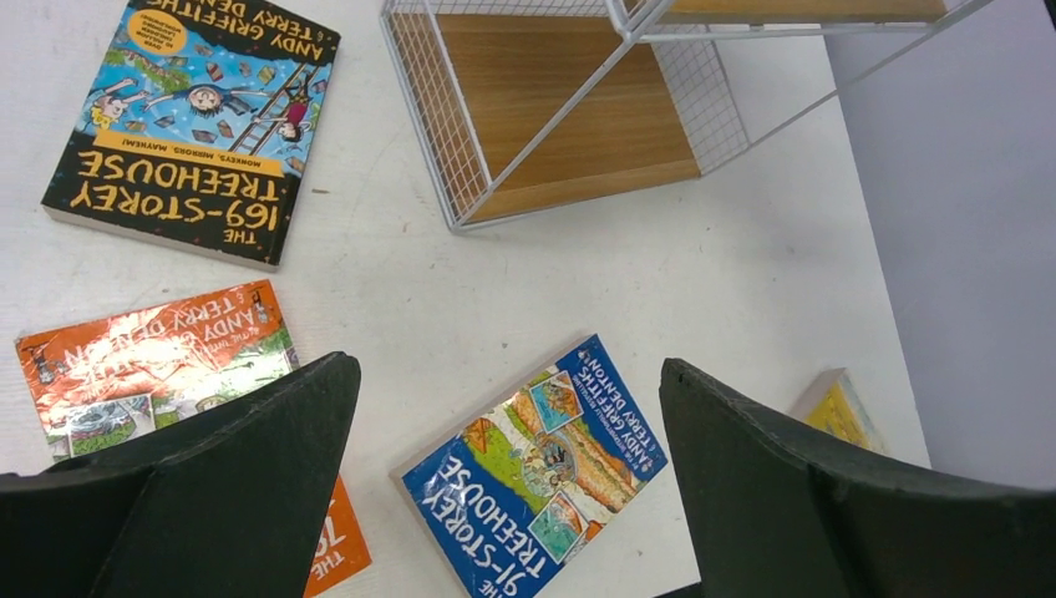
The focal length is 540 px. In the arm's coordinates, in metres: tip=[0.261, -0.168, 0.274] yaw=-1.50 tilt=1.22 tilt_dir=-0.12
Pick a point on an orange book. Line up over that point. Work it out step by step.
Orange book: at (133, 370)
Going straight down, the gripper lands at: (343, 424)
Offset right in the picture ≈ -0.123 m
Offset up in the picture ≈ 0.022 m
Picture right, in the arm's axes = (cos(yaw), sin(yaw)) = (cos(-1.50), sin(-1.50)) = (0.071, -0.997)
Picture up, in the arm's axes = (-sin(yaw), cos(yaw)) = (0.997, 0.071)
Move = offset right · picture right + offset up · picture up = -0.123 · (0.071, -0.997) + 0.022 · (0.997, 0.071) = (0.013, 0.124) m
New position = tip + move = (0.261, -0.168) + (0.013, 0.124) = (0.274, -0.044) m
Length of the move = √(0.013² + 0.124²) = 0.125 m
Lined up before moving (within 0.02 m)? 0.125 ≥ 0.02, so no
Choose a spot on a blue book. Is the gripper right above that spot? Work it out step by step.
Blue book: at (529, 479)
Going straight down, the gripper lands at: (343, 424)
Offset right in the picture ≈ 0.134 m
Offset up in the picture ≈ -0.037 m
Picture right, in the arm's axes = (cos(yaw), sin(yaw)) = (cos(-1.50), sin(-1.50)) = (0.071, -0.997)
Picture up, in the arm's axes = (-sin(yaw), cos(yaw)) = (0.997, 0.071)
Move = offset right · picture right + offset up · picture up = 0.134 · (0.071, -0.997) + (-0.037) · (0.997, 0.071) = (-0.027, -0.136) m
New position = tip + move = (0.261, -0.168) + (-0.027, -0.136) = (0.234, -0.304) m
Length of the move = √((-0.027)² + (-0.136)²) = 0.139 m
Lined up (within 0.02 m)? 0.139 ≥ 0.02, so no
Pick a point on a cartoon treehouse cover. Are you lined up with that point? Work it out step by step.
Cartoon treehouse cover: at (184, 156)
Going straight down, the gripper lands at: (343, 424)
Offset right in the picture ≈ -0.121 m
Offset up in the picture ≈ 0.163 m
Picture right, in the arm's axes = (cos(yaw), sin(yaw)) = (cos(-1.50), sin(-1.50)) = (0.071, -0.997)
Picture up, in the arm's axes = (-sin(yaw), cos(yaw)) = (0.997, 0.071)
Move = offset right · picture right + offset up · picture up = -0.121 · (0.071, -0.997) + 0.163 · (0.997, 0.071) = (0.154, 0.132) m
New position = tip + move = (0.261, -0.168) + (0.154, 0.132) = (0.415, -0.036) m
Length of the move = √(0.154² + 0.132²) = 0.203 m
Lined up (within 0.02 m)? 0.203 ≥ 0.02, so no
